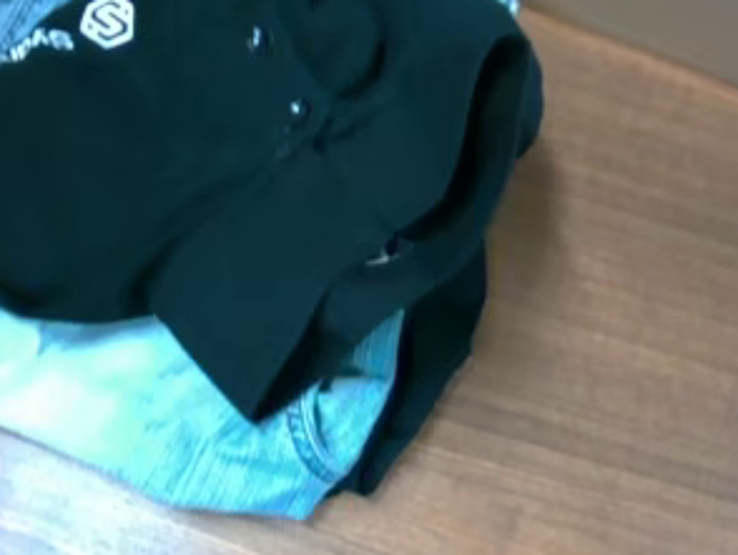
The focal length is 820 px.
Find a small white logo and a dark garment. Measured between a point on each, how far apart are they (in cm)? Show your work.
Small white logo: pixel (106, 16), depth: about 35.5 cm
Dark garment: pixel (224, 167), depth: about 33.9 cm
Difference across the image: about 8.9 cm
Depth difference = 35.5 - 33.9 = 1.6 cm
Straight-line distance = sqrt(difference across the image^2 + depth difference^2) = sqrt(8.9^2 + 1.6^2) = 9.0 cm
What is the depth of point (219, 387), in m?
0.331
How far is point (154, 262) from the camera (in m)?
0.332
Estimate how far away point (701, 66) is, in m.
0.478
